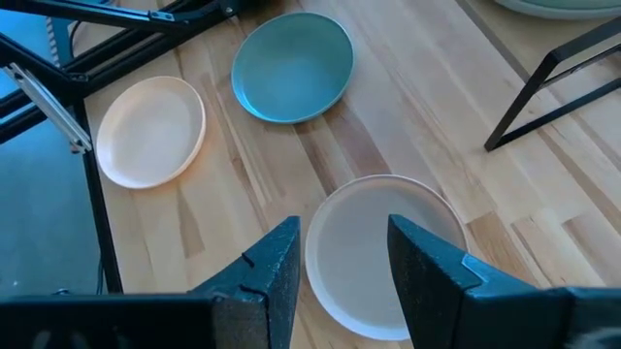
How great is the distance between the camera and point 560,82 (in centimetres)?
39.4

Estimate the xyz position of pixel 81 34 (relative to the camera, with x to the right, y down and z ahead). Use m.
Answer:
(-0.455, -0.272, 0.601)

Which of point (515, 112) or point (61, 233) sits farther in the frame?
point (61, 233)

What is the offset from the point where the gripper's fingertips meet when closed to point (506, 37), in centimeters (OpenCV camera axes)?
(15.4, -13.7, 15.9)

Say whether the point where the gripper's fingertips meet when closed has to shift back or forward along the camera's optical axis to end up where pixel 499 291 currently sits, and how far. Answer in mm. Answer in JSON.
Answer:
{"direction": "back", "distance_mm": 50}

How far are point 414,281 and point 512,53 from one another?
265 millimetres

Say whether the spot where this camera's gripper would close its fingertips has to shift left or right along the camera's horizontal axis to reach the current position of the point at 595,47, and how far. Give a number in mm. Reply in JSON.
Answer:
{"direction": "right", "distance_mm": 191}

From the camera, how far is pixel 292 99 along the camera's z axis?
0.47 metres

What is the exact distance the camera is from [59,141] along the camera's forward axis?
562mm

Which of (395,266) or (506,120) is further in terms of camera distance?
(506,120)

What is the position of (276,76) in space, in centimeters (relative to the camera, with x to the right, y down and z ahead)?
(-6.2, -15.3, 48.4)

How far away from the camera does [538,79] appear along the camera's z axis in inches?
9.71

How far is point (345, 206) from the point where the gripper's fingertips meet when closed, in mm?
297

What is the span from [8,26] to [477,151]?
87.6 centimetres

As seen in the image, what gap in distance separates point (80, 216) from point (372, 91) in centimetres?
50.2

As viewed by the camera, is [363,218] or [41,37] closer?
[363,218]

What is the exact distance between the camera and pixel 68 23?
0.61 m

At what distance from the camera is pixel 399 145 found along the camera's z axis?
41.5 centimetres

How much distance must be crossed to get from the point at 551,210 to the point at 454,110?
6.45 inches

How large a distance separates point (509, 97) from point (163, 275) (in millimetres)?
519

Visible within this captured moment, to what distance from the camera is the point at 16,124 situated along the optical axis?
0.55 m

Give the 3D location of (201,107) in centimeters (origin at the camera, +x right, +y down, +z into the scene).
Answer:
(-17.5, -10.4, 47.7)

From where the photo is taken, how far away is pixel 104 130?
19.99 inches

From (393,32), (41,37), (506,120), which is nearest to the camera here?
(506,120)

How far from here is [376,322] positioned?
35.9cm

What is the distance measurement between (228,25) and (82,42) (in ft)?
0.99

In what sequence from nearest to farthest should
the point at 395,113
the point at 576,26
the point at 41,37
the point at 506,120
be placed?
the point at 576,26, the point at 506,120, the point at 395,113, the point at 41,37
